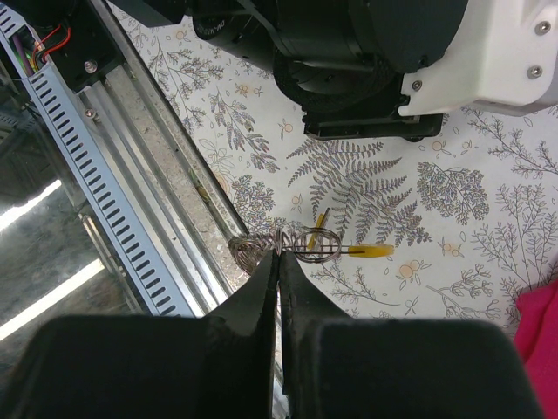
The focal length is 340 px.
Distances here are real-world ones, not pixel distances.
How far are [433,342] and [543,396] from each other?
0.341 meters

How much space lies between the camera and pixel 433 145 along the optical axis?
12.67 inches

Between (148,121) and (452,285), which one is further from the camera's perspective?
(148,121)

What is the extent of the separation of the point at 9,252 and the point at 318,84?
0.406 metres

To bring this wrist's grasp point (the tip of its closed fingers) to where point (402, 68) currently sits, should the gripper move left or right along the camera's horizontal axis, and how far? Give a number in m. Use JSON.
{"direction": "right", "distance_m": 0.042}

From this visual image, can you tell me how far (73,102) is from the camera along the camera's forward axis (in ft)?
1.251

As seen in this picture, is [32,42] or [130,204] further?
[32,42]

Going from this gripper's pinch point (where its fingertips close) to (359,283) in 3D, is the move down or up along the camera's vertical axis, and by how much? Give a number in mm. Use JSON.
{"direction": "down", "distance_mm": 48}

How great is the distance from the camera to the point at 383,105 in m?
0.202

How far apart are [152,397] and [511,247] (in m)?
0.355

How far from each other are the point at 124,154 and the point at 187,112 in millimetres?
84

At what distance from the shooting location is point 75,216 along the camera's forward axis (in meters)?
0.375

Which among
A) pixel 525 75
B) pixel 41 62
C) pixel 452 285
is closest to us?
pixel 525 75

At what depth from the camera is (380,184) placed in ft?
1.076

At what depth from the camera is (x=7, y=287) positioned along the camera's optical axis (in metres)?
0.384

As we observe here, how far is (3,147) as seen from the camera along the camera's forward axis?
39.4 cm

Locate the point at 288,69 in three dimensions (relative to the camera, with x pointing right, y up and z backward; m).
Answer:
(0.003, 0.072, -0.170)

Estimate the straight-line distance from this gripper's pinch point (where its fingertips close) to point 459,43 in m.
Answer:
0.134

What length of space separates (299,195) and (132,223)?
7.13 inches

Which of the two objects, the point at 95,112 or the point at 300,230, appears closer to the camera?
the point at 300,230

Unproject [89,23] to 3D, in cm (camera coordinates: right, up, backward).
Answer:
(-21.2, 20.9, -37.1)

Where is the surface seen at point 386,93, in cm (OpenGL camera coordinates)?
(6.1, 7.0, -20.0)

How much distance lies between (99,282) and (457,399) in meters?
0.404

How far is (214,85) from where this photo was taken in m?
0.357

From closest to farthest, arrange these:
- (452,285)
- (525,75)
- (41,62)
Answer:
(525,75) → (452,285) → (41,62)

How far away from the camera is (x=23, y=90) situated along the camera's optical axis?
39.5 cm

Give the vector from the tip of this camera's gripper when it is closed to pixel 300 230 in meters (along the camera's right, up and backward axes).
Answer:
(0.019, 0.002, -0.188)
